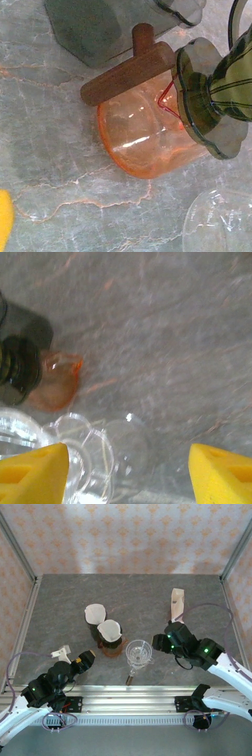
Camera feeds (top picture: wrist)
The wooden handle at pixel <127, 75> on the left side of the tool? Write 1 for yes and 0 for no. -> 1
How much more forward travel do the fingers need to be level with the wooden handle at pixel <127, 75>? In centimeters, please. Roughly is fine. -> 11
